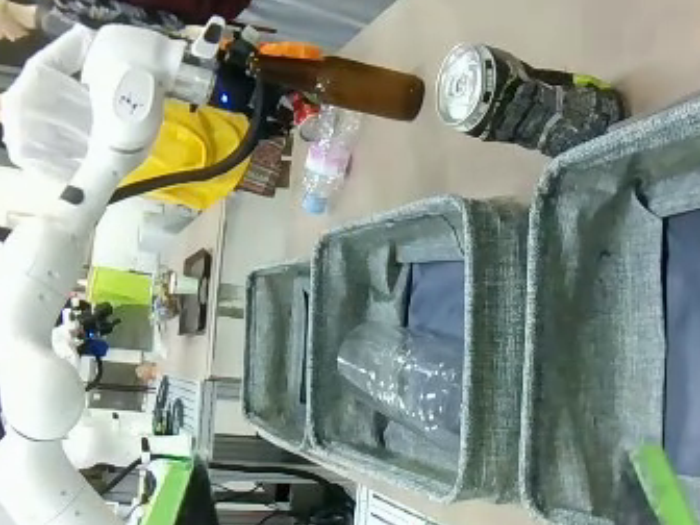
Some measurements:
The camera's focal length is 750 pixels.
What's the front-to-back distance from the spot at pixel (428, 188) to the spot at pixel (215, 413), relative to the camera? [m] -> 1.70
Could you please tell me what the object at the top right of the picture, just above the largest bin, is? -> A crumpled drink can
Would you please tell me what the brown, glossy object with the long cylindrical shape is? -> It is a brown bottle.
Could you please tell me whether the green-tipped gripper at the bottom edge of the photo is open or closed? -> The gripper is open, with its two green tips spread apart.
The black can at (511, 96) or the spot at pixel (392, 490): which one is farther away from the camera? -> spot at pixel (392, 490)
